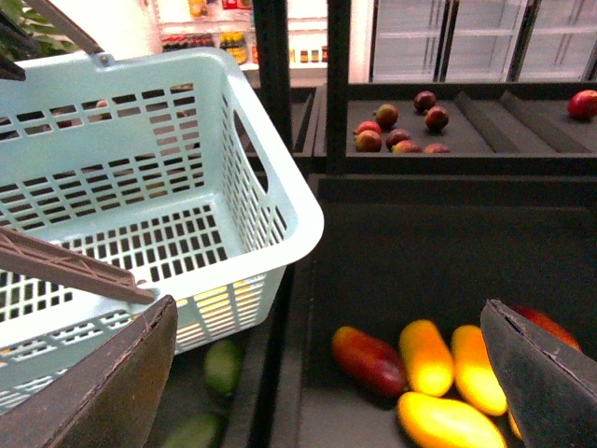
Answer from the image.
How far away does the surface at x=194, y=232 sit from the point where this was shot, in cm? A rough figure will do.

About 46 cm.

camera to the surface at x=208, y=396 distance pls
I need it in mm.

Somewhere near 438 mm.

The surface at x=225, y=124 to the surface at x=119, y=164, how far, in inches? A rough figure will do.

Somewhere around 6 in.

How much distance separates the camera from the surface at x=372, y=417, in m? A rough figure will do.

It's about 0.47 m away.

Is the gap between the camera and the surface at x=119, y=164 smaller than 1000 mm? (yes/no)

yes

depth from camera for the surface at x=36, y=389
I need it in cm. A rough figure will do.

Somewhere near 27 cm.

